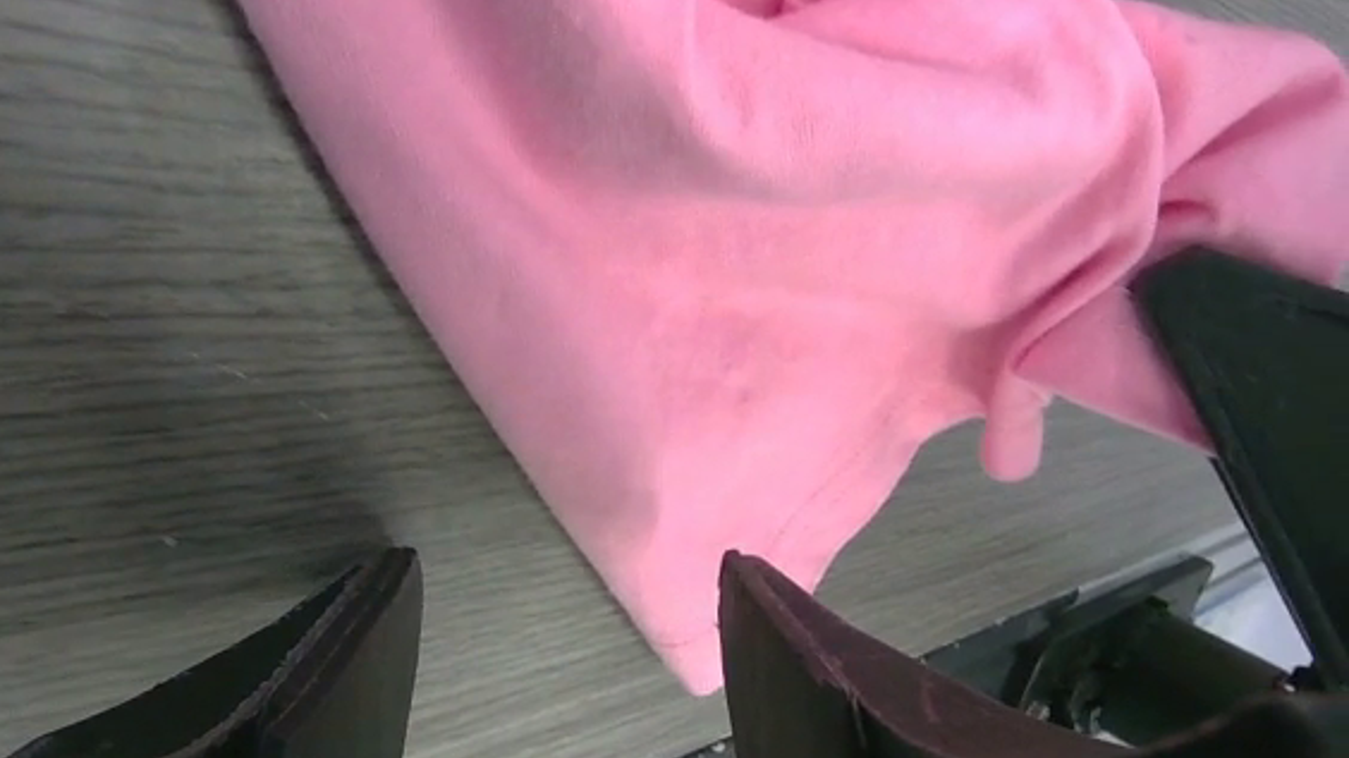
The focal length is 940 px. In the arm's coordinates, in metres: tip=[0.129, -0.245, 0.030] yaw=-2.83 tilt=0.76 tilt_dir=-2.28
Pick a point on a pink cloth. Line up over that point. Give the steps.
Pink cloth: pixel (757, 182)
Where the gripper would land: (494, 519)
Offset right in the picture: about 0.022 m
Offset up in the picture: about 0.060 m
Picture right, in the arm's axes = (cos(yaw), sin(yaw)) = (cos(-2.83), sin(-2.83)) = (-0.952, -0.307)
Picture up, in the arm's axes = (-sin(yaw), cos(yaw)) = (0.307, -0.952)
Move = offset right * picture right + offset up * picture up = 0.022 * (-0.952, -0.307) + 0.060 * (0.307, -0.952) = (-0.003, -0.064) m
New position = tip + move = (0.129, -0.245) + (-0.003, -0.064) = (0.126, -0.309) m
Distance to move = sqrt((-0.003)^2 + (-0.064)^2) = 0.064 m
Lined up to begin with (within 0.02 m)? 0.064 >= 0.02, so no
